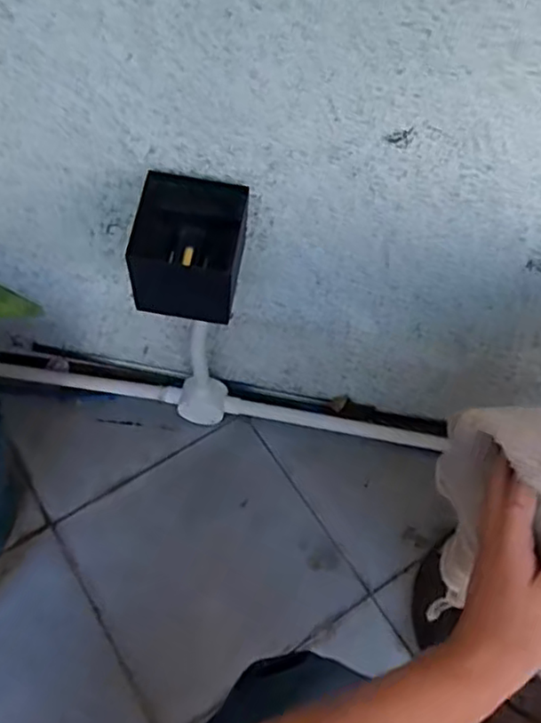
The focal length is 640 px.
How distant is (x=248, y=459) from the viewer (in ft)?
2.84

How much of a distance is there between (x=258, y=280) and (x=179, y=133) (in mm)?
206

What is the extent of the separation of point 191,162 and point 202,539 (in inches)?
18.35

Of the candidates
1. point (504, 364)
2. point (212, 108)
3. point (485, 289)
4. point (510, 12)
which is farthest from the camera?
point (504, 364)

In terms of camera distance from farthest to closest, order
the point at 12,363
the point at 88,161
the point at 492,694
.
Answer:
the point at 12,363 > the point at 88,161 > the point at 492,694

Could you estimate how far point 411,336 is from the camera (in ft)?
2.60

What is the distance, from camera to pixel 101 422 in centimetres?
89.0

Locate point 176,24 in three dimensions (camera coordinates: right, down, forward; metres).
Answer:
(-0.072, -0.259, 0.491)

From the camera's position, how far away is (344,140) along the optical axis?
1.848ft

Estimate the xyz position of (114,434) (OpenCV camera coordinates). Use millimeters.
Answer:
(-217, 101, 884)

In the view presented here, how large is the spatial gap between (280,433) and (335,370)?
0.12 metres

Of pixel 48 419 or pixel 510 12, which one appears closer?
pixel 510 12

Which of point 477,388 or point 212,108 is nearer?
point 212,108

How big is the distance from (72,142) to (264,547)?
52.6 cm

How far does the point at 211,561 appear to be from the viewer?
80.5cm

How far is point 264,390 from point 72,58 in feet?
1.66

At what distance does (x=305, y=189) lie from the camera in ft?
2.03

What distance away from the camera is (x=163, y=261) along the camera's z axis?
60.8cm

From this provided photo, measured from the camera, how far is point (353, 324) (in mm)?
787

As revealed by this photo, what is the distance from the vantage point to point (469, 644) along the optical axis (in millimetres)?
384

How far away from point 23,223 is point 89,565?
0.41 meters

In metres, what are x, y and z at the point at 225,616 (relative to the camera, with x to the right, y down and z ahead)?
(-0.055, 0.311, 0.780)
